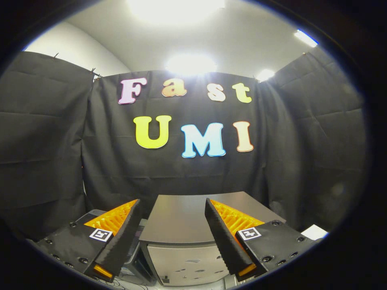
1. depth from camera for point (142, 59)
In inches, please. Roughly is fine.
About 77 in
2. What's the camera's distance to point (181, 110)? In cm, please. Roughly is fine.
About 110 cm
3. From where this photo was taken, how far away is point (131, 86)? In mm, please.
About 1050 mm
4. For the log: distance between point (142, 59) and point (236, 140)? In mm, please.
About 2499 mm
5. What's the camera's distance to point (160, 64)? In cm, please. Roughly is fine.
About 221 cm
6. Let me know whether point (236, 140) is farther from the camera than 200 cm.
No
